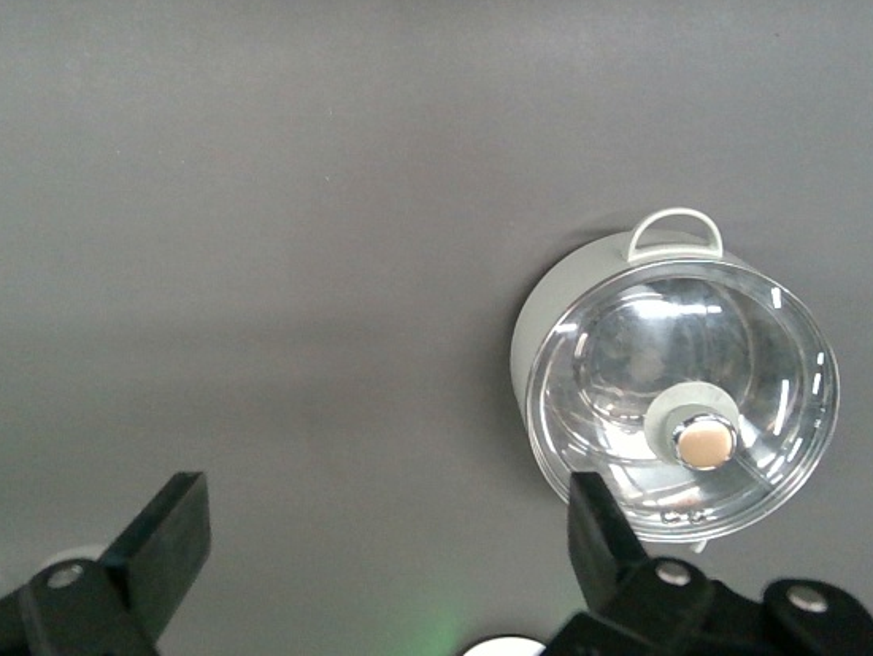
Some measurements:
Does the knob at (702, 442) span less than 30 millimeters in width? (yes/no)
no
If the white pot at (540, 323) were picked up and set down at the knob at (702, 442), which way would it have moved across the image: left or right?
right
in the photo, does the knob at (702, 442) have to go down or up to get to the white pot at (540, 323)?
up
